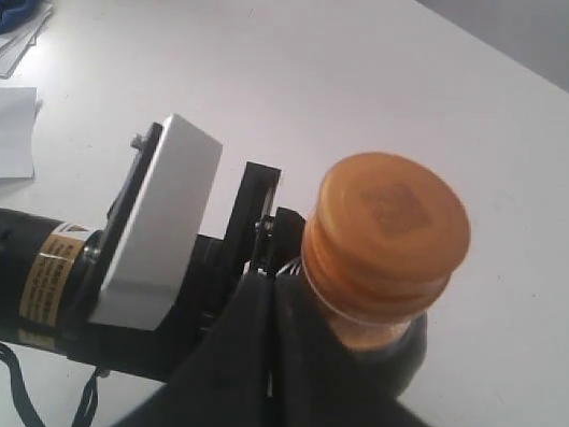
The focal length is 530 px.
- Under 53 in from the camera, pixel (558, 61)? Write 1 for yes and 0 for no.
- 1
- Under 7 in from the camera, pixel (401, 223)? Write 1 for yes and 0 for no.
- 1
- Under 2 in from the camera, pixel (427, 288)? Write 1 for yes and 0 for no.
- 0
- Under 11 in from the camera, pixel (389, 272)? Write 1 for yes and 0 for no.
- 1
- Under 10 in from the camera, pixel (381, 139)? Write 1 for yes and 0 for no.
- 0
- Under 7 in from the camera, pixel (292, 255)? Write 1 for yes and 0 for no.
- 0
